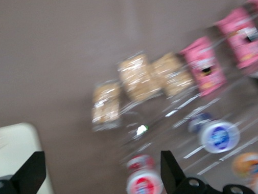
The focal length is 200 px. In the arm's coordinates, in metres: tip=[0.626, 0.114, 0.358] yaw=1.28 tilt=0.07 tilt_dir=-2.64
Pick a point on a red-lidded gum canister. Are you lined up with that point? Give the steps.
Red-lidded gum canister: pixel (144, 185)
Going straight down, the gripper lands at: (121, 95)
Offset right in the image ≈ 0.046 m
Offset up in the image ≈ -0.149 m
Image right, in the arm's axes = (cos(yaw), sin(yaw)) = (cos(1.28), sin(1.28)) = (0.287, 0.958)
Image up, in the arm's axes = (-sin(yaw), cos(yaw)) = (-0.958, 0.287)
Move = offset right × image right + offset up × image up = 0.046 × (0.287, 0.958) + (-0.149) × (-0.958, 0.287) = (0.156, 0.001) m
Target = tip + move = (0.626, 0.114) + (0.156, 0.001) = (0.782, 0.115) m
Length of the move = √(0.156² + 0.001²) = 0.156 m
Lined up (within 0.02 m)? 0.156 ≥ 0.02, so no
